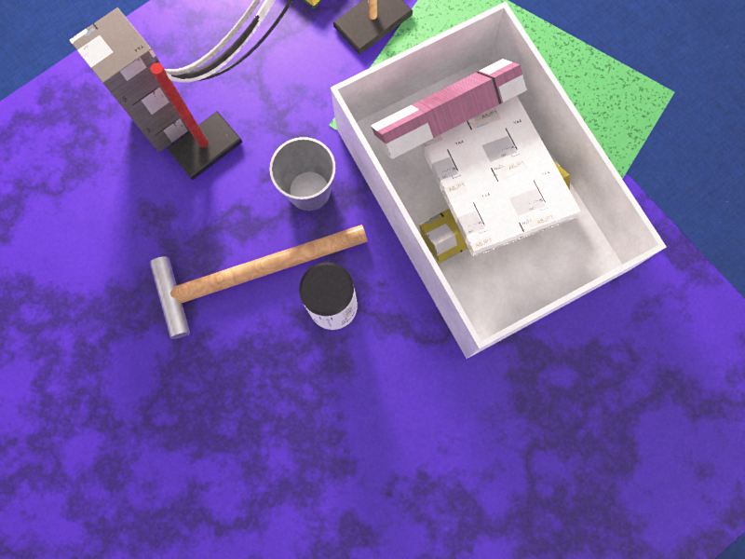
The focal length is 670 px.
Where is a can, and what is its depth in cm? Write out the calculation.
Location: (329, 295)
Edges: (305, 307), (353, 283)
Size in pixels = sqrt((353 - 305)^2 + (307 - 283)^2) = 54 px
True size ≈ 6.4 cm
Depth = focal length * true size / size in pixels = 670 * 6.4 / 54 = 79.4 cm
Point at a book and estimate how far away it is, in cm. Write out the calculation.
Location: (498, 178)
Edges: (449, 205), (549, 155)
Size in pixels = sqrt((549 - 449)^2 + (205 - 155)^2) = 112 px
True size ≈ 14.8 cm
Depth = focal length * true size / size in pixels = 670 * 14.8 / 112 = 88.5 cm
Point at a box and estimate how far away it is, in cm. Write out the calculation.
Location: (449, 107)
Edges: (378, 144), (520, 71)
Size in pixels = sqrt((520 - 378)^2 + (144 - 71)^2) = 160 px
True size ≈ 20.4 cm
Depth = focal length * true size / size in pixels = 670 * 20.4 / 160 = 85.4 cm
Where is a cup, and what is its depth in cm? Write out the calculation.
Location: (304, 172)
Edges: (280, 146), (329, 194)
Size in pixels = sqrt((329 - 280)^2 + (194 - 146)^2) = 69 px
True size ≈ 9.3 cm
Depth = focal length * true size / size in pixels = 670 * 9.3 / 69 = 90.3 cm
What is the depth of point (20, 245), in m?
0.939
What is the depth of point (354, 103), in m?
0.912
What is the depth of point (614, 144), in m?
0.959
